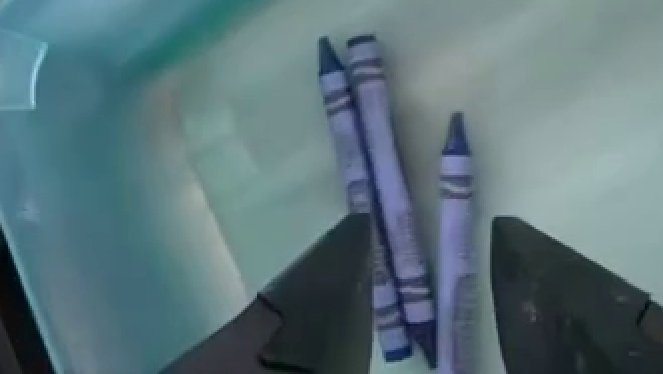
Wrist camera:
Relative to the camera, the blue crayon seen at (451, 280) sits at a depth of 17.1 cm.
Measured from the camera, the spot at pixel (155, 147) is 21.5 cm away.
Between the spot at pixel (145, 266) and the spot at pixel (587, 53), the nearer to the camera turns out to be the spot at pixel (587, 53).
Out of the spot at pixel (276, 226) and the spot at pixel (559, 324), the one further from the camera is the spot at pixel (276, 226).
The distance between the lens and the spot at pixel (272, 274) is 20.3 cm.
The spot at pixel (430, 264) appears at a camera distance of 17.9 cm.
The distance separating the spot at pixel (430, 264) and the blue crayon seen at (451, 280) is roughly 1.0 cm.
